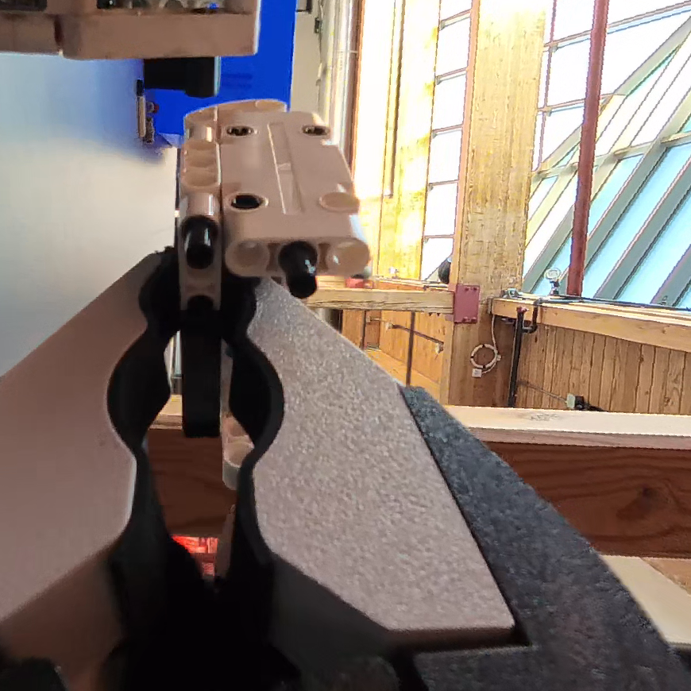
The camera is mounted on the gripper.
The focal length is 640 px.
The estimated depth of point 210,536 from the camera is 0.90 m.
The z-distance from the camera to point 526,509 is 0.08 m.
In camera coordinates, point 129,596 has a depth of 0.07 m.
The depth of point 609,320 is 4.42 m.
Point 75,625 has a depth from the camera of 0.06 m.
